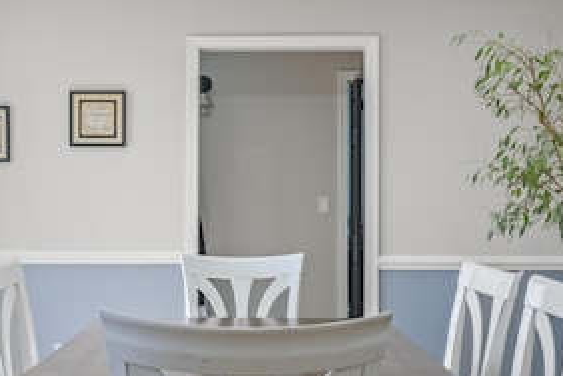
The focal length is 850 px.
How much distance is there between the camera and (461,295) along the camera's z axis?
263 centimetres

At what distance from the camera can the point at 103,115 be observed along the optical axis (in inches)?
179

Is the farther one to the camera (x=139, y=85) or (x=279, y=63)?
(x=279, y=63)

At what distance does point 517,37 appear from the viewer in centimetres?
466

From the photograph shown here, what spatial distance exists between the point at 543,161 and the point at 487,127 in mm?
798

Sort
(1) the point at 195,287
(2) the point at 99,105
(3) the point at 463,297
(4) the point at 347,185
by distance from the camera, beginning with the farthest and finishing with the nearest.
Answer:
(4) the point at 347,185, (2) the point at 99,105, (1) the point at 195,287, (3) the point at 463,297

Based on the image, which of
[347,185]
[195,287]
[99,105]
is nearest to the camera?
[195,287]

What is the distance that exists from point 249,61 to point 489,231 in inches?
88.4

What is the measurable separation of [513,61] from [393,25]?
67 centimetres

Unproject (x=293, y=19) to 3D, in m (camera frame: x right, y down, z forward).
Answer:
(0.06, -0.92, 4.65)

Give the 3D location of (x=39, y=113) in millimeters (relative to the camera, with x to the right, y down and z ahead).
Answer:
(-1317, -407, 4567)

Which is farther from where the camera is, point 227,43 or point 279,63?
point 279,63

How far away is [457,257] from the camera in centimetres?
462

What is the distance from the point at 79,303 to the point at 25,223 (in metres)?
0.52

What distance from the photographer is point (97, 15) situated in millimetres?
4583

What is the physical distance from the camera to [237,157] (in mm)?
5926

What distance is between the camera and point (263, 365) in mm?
1288

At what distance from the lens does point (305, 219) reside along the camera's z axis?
19.5ft

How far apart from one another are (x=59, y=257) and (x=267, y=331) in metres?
3.47

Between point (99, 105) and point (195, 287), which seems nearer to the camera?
point (195, 287)

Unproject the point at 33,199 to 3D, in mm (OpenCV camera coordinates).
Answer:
(-1348, 60, 4554)

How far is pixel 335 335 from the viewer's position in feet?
4.30

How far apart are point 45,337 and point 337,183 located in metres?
2.34
